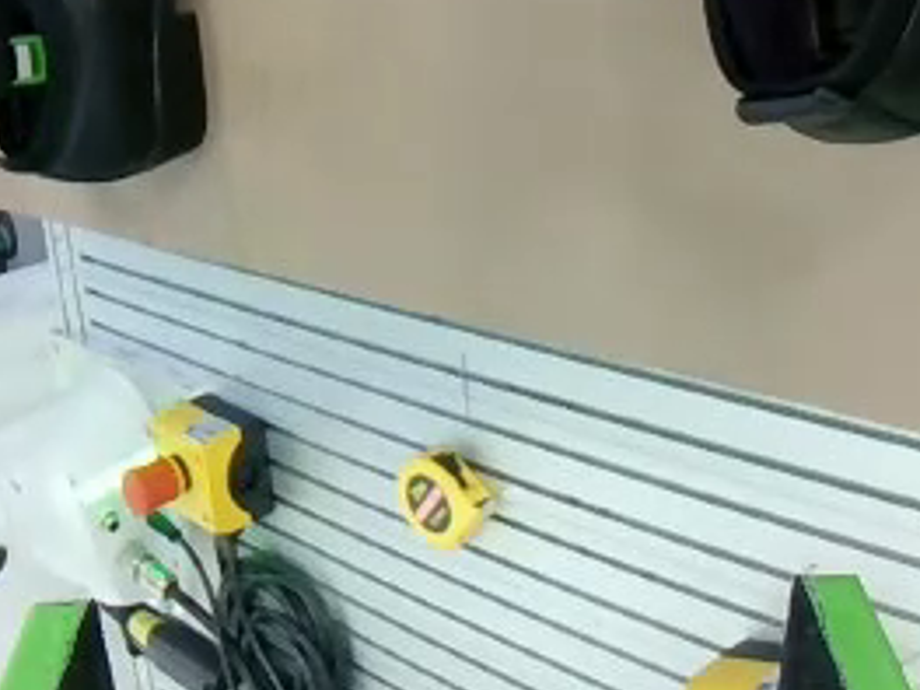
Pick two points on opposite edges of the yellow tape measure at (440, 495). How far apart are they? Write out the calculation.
Actual size ≈ 5.9 cm
Edge pixels: (408, 463), (475, 530)
Apparent size = √((475 − 408)² + (530 − 463)²) = 95 px
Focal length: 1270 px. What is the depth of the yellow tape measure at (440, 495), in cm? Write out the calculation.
Depth = focal length × actual size / apparent size = 1270 × 5.9 / 95 = 78.9 cm
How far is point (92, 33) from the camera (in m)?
0.56
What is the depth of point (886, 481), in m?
0.55
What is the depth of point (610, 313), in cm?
46.5
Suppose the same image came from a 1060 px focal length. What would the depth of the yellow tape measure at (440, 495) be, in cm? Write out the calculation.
Depth = focal length × actual size / apparent size = 1060 × 5.9 / 95 = 65.8 cm
